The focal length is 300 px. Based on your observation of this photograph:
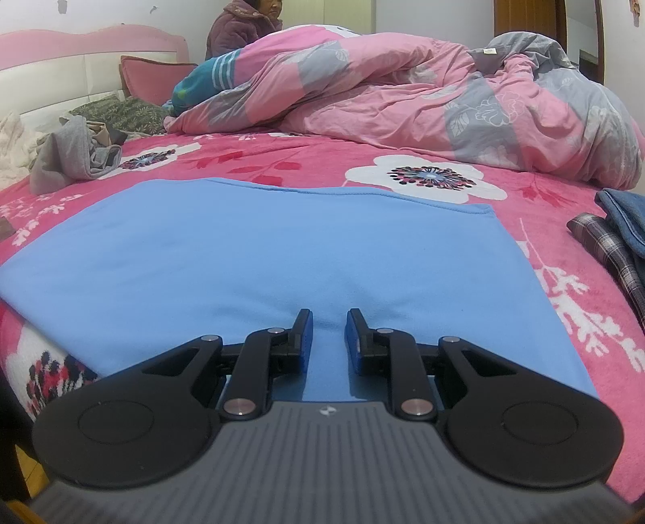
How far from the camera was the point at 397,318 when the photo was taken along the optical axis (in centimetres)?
14.5

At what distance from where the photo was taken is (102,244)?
0.22 metres

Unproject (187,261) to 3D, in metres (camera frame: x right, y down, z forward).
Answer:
(-0.096, 0.008, 0.191)

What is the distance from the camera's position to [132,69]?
0.97 metres

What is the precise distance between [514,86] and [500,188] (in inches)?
12.86

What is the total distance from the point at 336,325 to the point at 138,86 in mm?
1435

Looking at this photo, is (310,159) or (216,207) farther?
(310,159)

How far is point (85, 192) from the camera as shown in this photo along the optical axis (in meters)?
0.38

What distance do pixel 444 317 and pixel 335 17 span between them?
2.37 metres

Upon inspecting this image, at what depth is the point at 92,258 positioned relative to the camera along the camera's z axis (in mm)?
202

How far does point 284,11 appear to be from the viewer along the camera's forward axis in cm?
172.8

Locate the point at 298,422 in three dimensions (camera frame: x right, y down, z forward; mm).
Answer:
(-6, 34, 52)

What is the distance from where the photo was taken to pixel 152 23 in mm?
1065

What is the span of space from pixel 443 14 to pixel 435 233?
2.62 meters

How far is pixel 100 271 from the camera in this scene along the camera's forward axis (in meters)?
0.19

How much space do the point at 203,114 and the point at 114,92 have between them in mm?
669

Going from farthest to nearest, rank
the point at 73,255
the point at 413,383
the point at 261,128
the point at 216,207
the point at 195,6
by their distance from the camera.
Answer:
the point at 195,6 > the point at 261,128 > the point at 216,207 > the point at 73,255 > the point at 413,383

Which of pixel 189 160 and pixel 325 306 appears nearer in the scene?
pixel 325 306

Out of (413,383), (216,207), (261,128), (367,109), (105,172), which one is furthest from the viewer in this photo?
(261,128)

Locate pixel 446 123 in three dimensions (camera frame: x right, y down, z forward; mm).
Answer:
(245, -258, 548)

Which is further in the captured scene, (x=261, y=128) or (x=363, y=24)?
(x=363, y=24)

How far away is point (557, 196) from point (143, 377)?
0.59 meters

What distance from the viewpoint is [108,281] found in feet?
0.56
